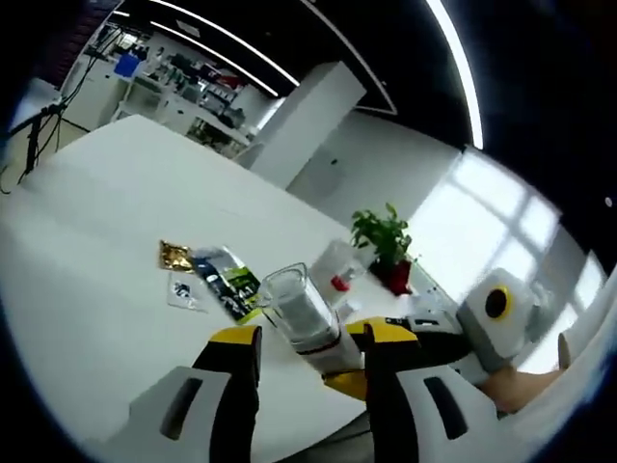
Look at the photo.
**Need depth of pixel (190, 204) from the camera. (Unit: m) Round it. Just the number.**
0.4

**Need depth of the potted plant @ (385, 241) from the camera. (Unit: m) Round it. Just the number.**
1.0

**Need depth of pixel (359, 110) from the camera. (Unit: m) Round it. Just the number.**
3.7

